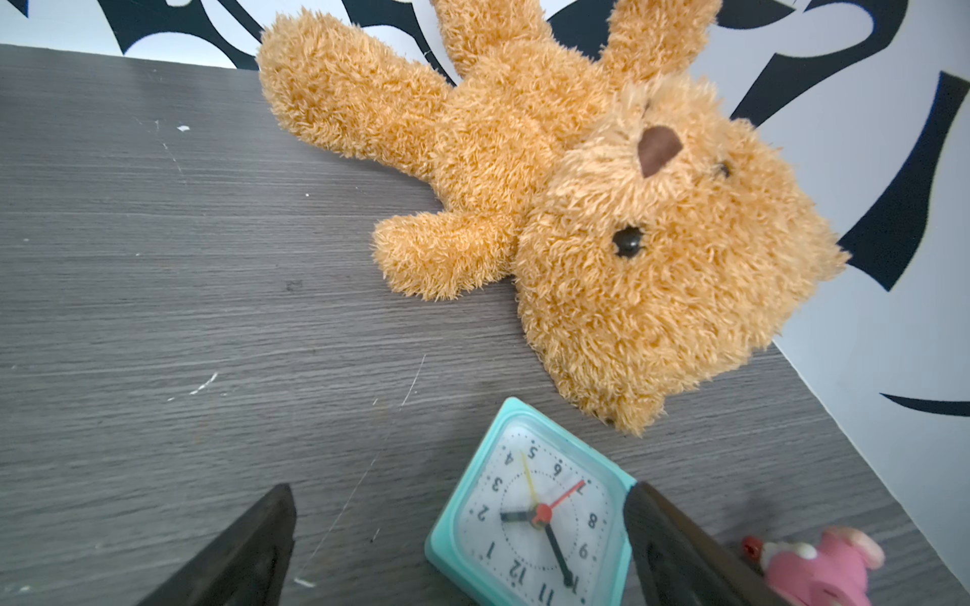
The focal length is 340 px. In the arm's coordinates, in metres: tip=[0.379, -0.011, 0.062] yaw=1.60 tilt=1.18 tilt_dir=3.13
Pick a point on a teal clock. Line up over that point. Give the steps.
Teal clock: at (536, 514)
Where the gripper would land: (461, 516)
Offset right in the picture: about 0.025 m
Offset up in the picture: about 0.001 m
Picture right, in the arm's axes = (cos(yaw), sin(yaw)) = (cos(1.60), sin(1.60)) = (-0.029, 1.000)
Picture up, in the arm's axes = (-sin(yaw), cos(yaw)) = (-1.000, -0.029)
Move = offset right * picture right + offset up * picture up = 0.025 * (-0.029, 1.000) + 0.001 * (-1.000, -0.029) = (-0.002, 0.025) m
Goal = tip + move = (0.379, -0.011) + (-0.002, 0.025) = (0.377, 0.014) m
Distance to move = sqrt((-0.002)^2 + 0.025^2) = 0.025 m
Lined up before the move (within 0.02 m)? 0.025 >= 0.02, so no
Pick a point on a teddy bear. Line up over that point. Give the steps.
Teddy bear: at (604, 210)
Where the gripper would land: (461, 516)
Offset right in the picture: about 0.049 m
Offset up in the picture: about 0.090 m
Picture right, in the arm's axes = (cos(yaw), sin(yaw)) = (cos(1.60), sin(1.60)) = (-0.029, 1.000)
Picture up, in the arm's axes = (-sin(yaw), cos(yaw)) = (-1.000, -0.029)
Move = offset right * picture right + offset up * picture up = 0.049 * (-0.029, 1.000) + 0.090 * (-1.000, -0.029) = (-0.091, 0.046) m
Goal = tip + move = (0.379, -0.011) + (-0.091, 0.046) = (0.288, 0.035) m
Distance to move = sqrt((-0.091)^2 + 0.046^2) = 0.102 m
Lined up before the move (within 0.02 m)? 0.102 >= 0.02, so no
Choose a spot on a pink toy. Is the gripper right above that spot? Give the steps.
Pink toy: at (820, 566)
Where the gripper would land: (461, 516)
Offset right in the picture: about 0.132 m
Offset up in the picture: about -0.009 m
Picture right, in the arm's axes = (cos(yaw), sin(yaw)) = (cos(1.60), sin(1.60)) = (-0.029, 1.000)
Picture up, in the arm's axes = (-sin(yaw), cos(yaw)) = (-1.000, -0.029)
Move = offset right * picture right + offset up * picture up = 0.132 * (-0.029, 1.000) + (-0.009) * (-1.000, -0.029) = (0.005, 0.132) m
Goal = tip + move = (0.379, -0.011) + (0.005, 0.132) = (0.384, 0.121) m
Distance to move = sqrt(0.005^2 + 0.132^2) = 0.132 m
Lined up (within 0.02 m)? 0.132 >= 0.02, so no
